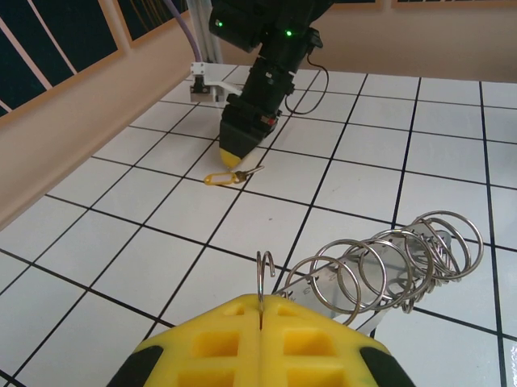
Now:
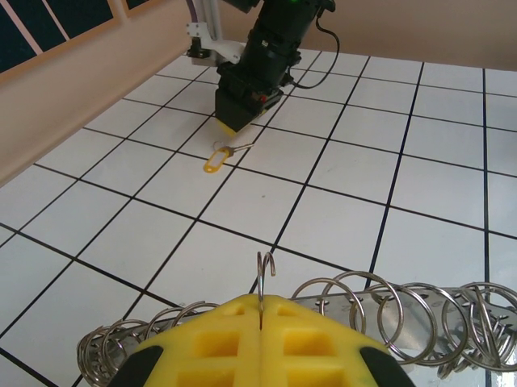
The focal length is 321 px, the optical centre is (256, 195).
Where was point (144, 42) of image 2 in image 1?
[147, 70]
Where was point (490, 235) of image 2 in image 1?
[497, 249]
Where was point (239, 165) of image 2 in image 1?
[245, 189]
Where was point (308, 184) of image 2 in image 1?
[313, 205]
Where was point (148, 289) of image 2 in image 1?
[161, 318]
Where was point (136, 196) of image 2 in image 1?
[146, 223]
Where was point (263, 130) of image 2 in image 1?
[267, 152]
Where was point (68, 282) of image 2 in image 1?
[83, 313]
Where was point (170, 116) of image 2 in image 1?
[176, 141]
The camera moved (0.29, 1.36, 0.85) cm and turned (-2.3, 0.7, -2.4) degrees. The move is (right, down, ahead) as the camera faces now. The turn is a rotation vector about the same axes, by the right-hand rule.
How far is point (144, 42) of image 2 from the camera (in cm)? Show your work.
Match in image 1: (147, 70)
Lens distortion: small
Corrected for the turn = (147, 70) rotated by (2.3, -0.7, 2.4) degrees = (146, 50)
Parallax in y = 50 − 42 = 8 px, too small to triangulate
Depth ≈ 66.5 cm
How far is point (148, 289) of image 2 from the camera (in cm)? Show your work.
Match in image 1: (161, 318)
Lens distortion: small
Corrected for the turn = (161, 318) rotated by (2.3, -0.7, 2.4) degrees = (153, 300)
Parallax in y = 300 − 289 = 11 px
Pixels from centre = 300 − 195 = 105 px
Depth = (focal length × move down − pixels from centre × move ahead) / parallax = (321 × 1.36 − 105 × 0.85) / 11 = (436.56 − 89.25) / 11 = 347.31 / 11 = 31.6 cm
